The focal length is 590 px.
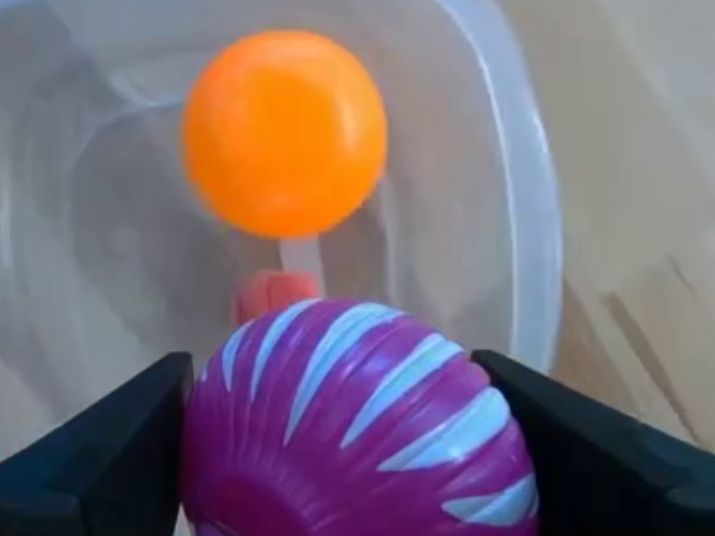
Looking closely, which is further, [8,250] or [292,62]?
[8,250]

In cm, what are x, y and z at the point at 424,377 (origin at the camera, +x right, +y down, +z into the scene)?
(0.8, 1.4, 7.6)

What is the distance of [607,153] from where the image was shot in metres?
0.191

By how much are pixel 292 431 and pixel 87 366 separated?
14.3 cm

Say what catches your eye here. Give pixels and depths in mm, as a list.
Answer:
- orange ball (286, 131): 137 mm

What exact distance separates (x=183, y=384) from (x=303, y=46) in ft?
0.280

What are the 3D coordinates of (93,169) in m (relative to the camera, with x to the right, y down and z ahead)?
(-0.085, -0.032, 0.180)

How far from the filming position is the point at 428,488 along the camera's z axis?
70 mm

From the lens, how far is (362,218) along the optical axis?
0.188m

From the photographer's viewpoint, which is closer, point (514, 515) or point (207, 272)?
point (514, 515)

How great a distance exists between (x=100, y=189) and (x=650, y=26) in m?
0.176

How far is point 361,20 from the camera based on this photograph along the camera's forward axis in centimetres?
18.1

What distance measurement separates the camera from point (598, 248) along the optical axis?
0.195 m

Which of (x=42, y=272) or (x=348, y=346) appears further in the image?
(x=42, y=272)

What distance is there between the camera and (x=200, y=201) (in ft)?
0.605

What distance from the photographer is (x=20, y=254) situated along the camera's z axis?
0.596 feet

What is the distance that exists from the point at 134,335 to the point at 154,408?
117 millimetres

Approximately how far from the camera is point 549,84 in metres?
0.187
